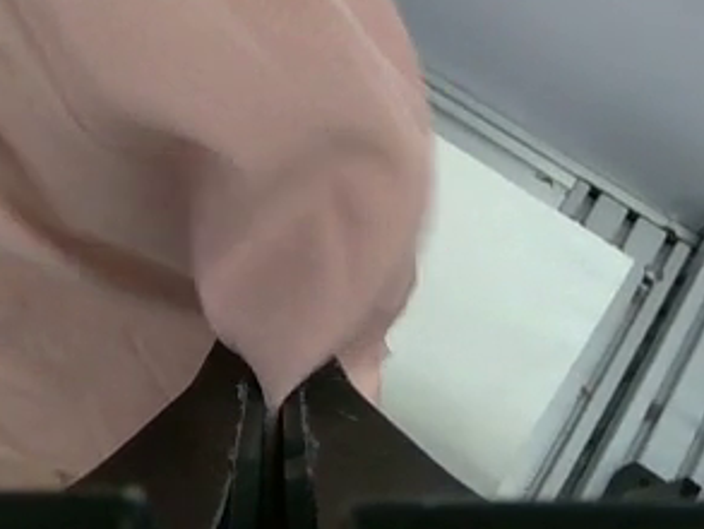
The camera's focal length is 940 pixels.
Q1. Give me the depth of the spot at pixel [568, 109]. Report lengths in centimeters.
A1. Maybe 65.6 cm.

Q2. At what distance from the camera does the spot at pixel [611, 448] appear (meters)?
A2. Its depth is about 0.546 m.

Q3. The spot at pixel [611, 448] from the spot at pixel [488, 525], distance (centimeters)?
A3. Looks like 53.9 cm.

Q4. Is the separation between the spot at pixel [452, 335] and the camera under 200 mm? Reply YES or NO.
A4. NO

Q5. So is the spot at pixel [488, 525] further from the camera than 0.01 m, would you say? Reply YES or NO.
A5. YES

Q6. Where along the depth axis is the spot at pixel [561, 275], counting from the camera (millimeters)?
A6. The camera is 595 mm from the spot at pixel [561, 275].

